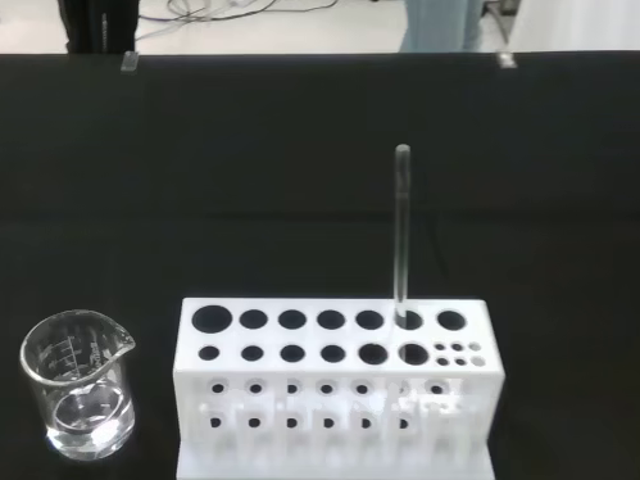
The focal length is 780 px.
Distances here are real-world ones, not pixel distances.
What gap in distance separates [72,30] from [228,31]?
69.3cm

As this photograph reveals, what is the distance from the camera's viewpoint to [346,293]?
0.720 metres

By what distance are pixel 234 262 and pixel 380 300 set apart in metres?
0.203

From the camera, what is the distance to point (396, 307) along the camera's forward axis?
56.3cm

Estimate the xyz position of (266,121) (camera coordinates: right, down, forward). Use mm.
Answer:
(-64, -142, 930)

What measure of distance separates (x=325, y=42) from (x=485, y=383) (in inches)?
87.88

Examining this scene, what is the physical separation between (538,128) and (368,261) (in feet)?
1.033

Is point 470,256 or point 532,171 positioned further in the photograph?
point 532,171

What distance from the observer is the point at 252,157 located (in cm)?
87.4

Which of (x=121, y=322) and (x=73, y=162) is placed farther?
(x=73, y=162)

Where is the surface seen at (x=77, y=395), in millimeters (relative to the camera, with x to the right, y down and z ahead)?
(-166, 107, 533)

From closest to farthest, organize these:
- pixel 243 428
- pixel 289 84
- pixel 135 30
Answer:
pixel 243 428 → pixel 289 84 → pixel 135 30

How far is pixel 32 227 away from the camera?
2.530 feet

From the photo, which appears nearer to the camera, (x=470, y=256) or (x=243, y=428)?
(x=243, y=428)

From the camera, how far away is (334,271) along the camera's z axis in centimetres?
74.1

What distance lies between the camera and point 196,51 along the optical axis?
2.575m

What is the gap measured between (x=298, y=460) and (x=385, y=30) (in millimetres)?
2327

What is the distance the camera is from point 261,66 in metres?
1.026

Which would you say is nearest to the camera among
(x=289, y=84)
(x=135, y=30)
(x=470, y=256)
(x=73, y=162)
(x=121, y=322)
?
(x=121, y=322)

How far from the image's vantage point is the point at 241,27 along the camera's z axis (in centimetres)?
270.7

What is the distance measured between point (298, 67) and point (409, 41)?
128.3 centimetres

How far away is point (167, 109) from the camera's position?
0.940 meters

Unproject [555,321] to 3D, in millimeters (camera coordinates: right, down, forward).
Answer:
(208, 72, 705)
